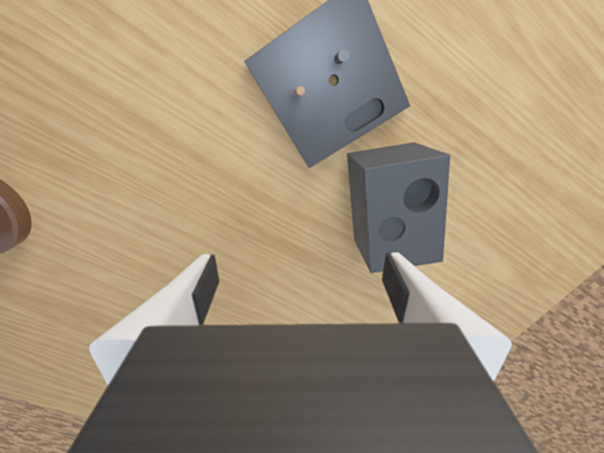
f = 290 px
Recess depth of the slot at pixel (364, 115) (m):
0.010 m
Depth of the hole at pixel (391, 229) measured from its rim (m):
0.004 m
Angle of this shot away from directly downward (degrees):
25°
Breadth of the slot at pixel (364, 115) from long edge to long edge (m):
0.018 m
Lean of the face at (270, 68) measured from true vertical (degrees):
90°
